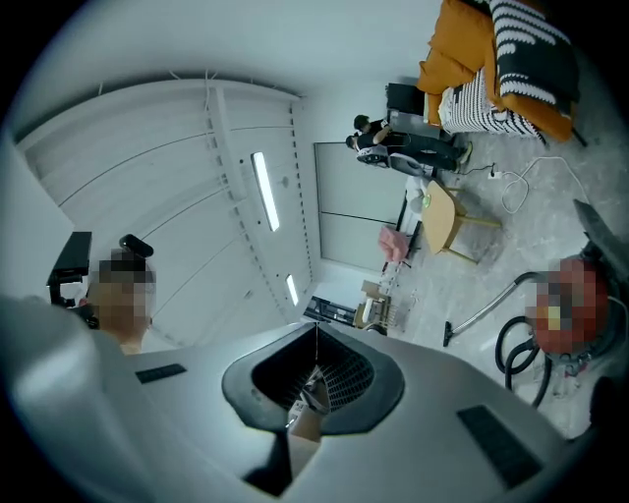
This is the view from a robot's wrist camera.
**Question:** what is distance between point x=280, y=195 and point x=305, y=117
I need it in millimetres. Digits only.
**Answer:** 1754

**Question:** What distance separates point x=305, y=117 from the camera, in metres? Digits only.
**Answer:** 2.438

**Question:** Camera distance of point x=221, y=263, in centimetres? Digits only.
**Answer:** 195.1

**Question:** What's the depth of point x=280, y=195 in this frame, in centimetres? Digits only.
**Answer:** 292.0

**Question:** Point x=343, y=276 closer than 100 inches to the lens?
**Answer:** no

